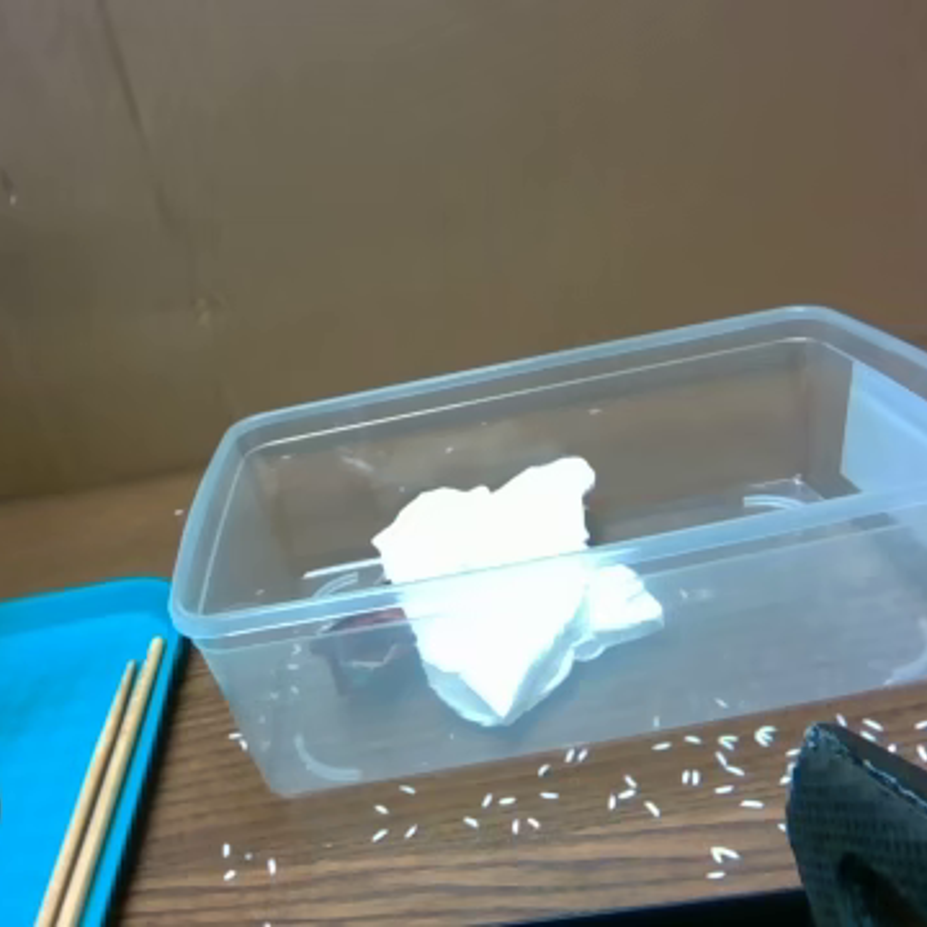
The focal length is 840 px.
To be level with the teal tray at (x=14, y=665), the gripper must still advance 0.30 m.
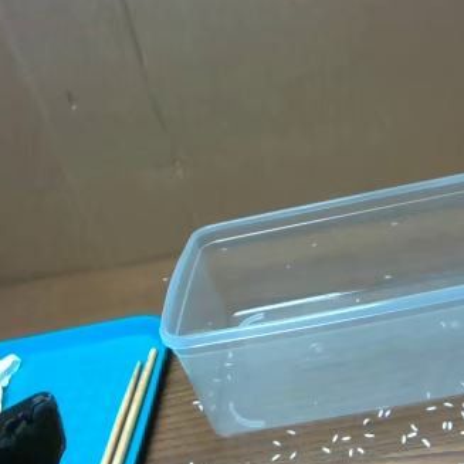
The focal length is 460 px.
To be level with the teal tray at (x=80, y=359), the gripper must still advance 0.30 m.
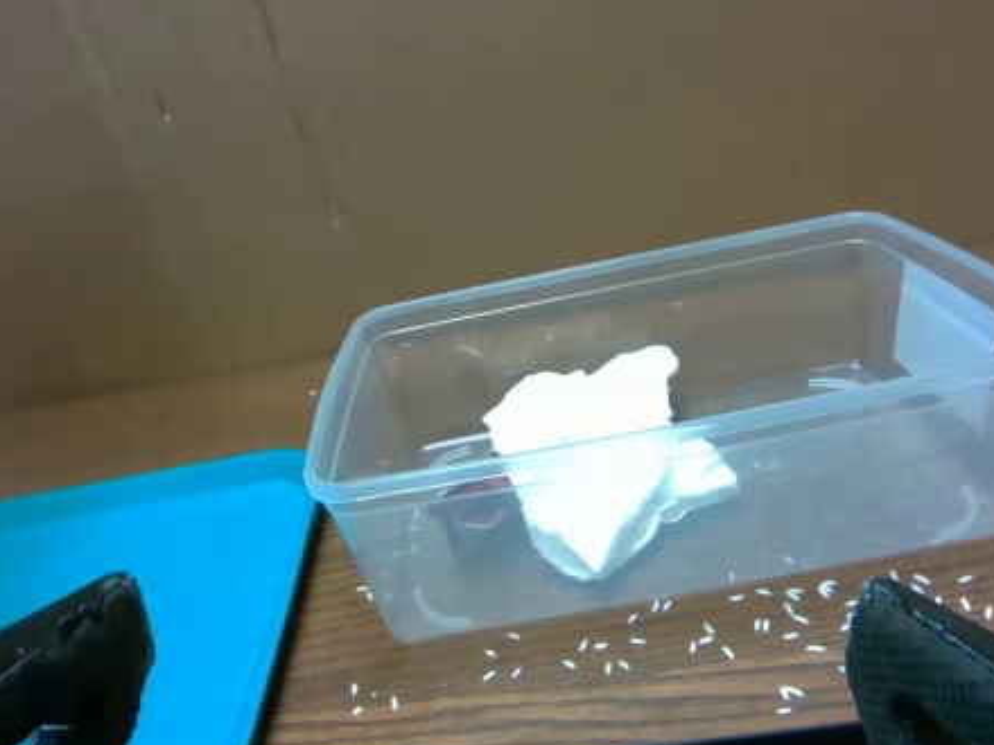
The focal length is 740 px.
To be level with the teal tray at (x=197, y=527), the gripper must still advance 0.29 m.
